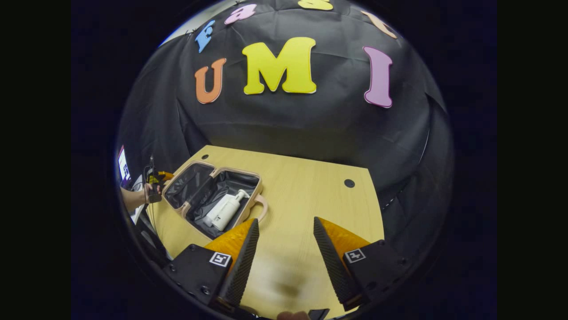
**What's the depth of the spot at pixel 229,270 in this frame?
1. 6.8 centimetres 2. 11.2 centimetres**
1

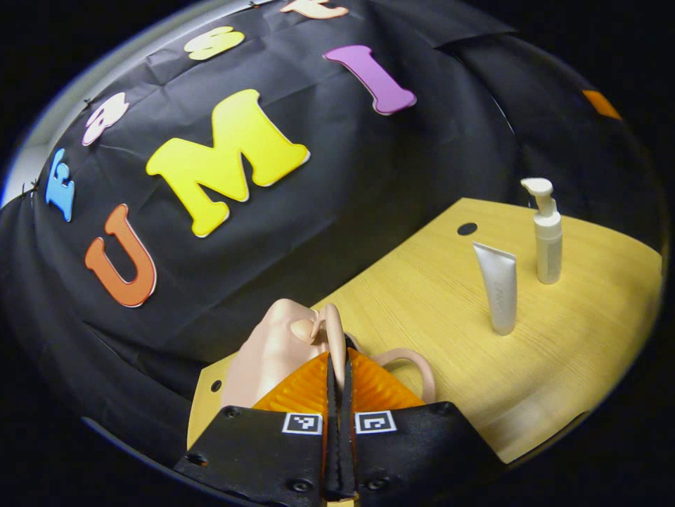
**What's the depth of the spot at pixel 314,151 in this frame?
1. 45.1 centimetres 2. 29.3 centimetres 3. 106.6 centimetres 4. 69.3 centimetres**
1

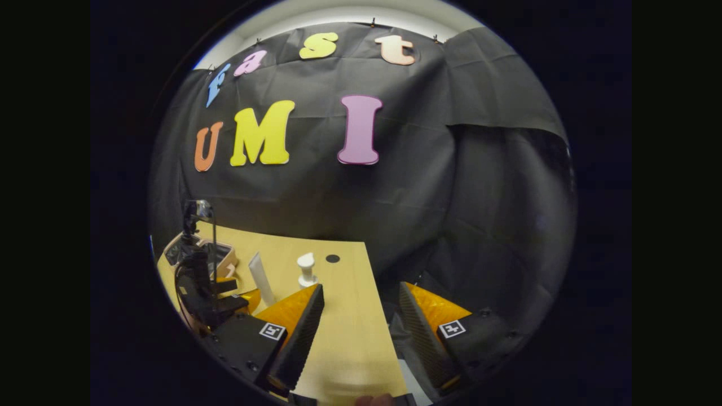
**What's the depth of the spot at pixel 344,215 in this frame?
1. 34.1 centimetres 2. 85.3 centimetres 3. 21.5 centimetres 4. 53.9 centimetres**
2

